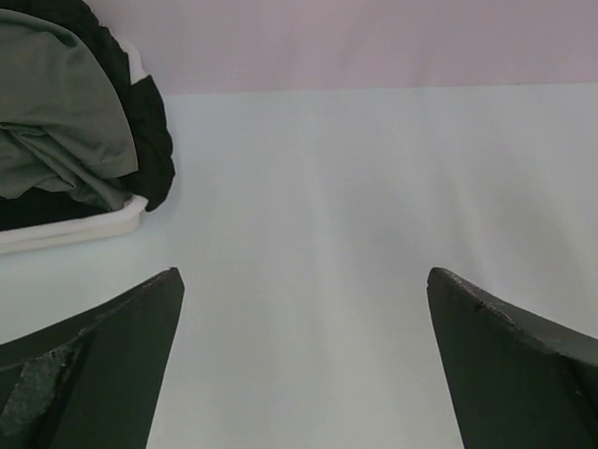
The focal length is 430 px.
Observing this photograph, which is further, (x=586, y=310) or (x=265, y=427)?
(x=586, y=310)

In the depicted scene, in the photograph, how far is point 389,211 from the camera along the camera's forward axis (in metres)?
0.564

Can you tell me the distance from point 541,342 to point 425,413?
42.1 centimetres

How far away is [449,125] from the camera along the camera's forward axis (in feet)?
2.084

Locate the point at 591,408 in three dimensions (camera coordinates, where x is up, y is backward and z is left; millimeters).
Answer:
(-28, -64, -45)

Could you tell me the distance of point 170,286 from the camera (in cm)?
14.1

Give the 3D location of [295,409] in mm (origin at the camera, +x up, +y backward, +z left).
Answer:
(-194, -451, 4)

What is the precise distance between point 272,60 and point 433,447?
0.513 metres

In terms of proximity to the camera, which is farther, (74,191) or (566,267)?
(566,267)

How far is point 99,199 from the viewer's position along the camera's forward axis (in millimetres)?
435

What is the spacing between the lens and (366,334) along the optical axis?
0.489 m

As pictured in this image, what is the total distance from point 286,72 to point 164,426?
472mm

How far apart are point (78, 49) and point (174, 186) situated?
191 millimetres

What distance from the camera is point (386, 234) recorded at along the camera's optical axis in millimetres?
549

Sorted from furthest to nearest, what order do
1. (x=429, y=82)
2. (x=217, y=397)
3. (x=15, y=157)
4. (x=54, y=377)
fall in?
(x=429, y=82) > (x=217, y=397) > (x=15, y=157) > (x=54, y=377)

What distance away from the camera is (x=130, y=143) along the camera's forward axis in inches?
17.16

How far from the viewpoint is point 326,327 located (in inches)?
19.31
